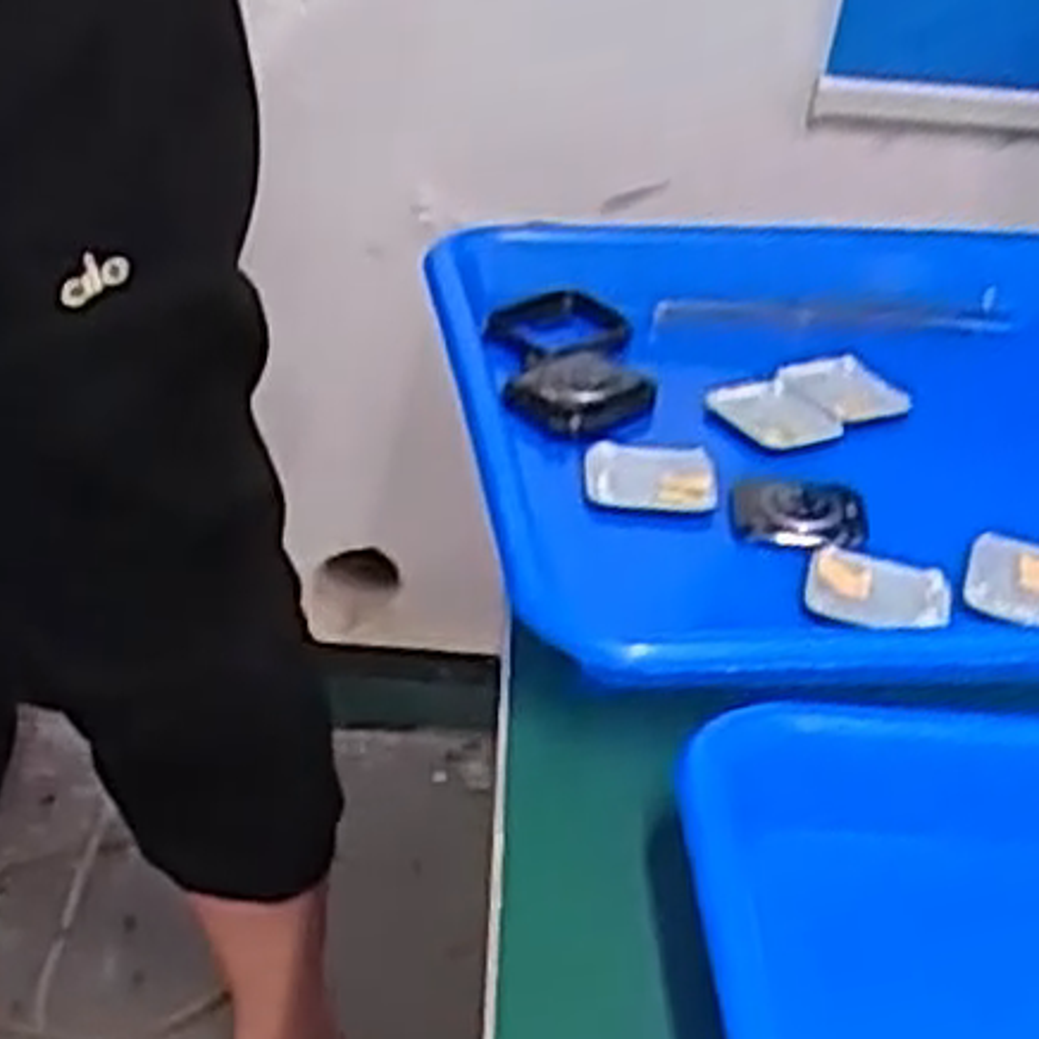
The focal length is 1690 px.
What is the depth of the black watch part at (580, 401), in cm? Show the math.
Endpoints: (510, 409), (652, 379)
True size ≈ 4.9 cm
Size in the image = √((652 - 510)² + (409 - 379)²) = 145 px
Depth = focal length · true size / size in the image = 1690 · 4.9 / 145 = 57.1 cm
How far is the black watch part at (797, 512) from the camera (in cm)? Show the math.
Endpoints: (728, 507), (867, 520)
True size ≈ 4.2 cm
Size in the image = √((867 - 728)² + (520 - 507)²) = 140 px
Depth = focal length · true size / size in the image = 1690 · 4.2 / 140 = 50.7 cm
